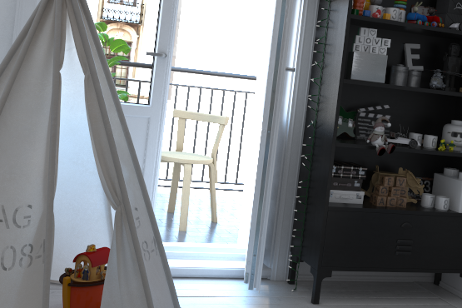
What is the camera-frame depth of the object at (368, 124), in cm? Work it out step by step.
Edge pixels: (366, 106), (366, 140)
True size across the line of sight ≈ 17.8 cm
Size in pixels = 140 - 106 = 34 px
Focal length ≈ 740 px
Depth = focal length × true size / size in pixels = 740 × 17.8 / 34 = 387.4 cm
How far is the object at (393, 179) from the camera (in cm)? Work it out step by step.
Edge pixels: (369, 183), (424, 187)
True size across the line of sight ≈ 28.3 cm
Size in pixels = √((424 - 369)² + (187 - 183)²) = 55 px
Depth = focal length × true size / size in pixels = 740 × 28.3 / 55 = 380.8 cm
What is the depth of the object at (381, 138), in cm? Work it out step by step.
Edge pixels: (379, 116), (388, 153)
True size across the line of sight ≈ 18.3 cm
Size in pixels = √((388 - 379)² + (153 - 116)²) = 38 px
Depth = focal length × true size / size in pixels = 740 × 18.3 / 38 = 356.4 cm
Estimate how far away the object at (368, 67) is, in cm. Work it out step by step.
Edge pixels: (351, 65), (386, 69)
True size across the line of sight ≈ 17.4 cm
Size in pixels = √((386 - 351)² + (69 - 65)²) = 35 px
Depth = focal length × true size / size in pixels = 740 × 17.4 / 35 = 367.9 cm
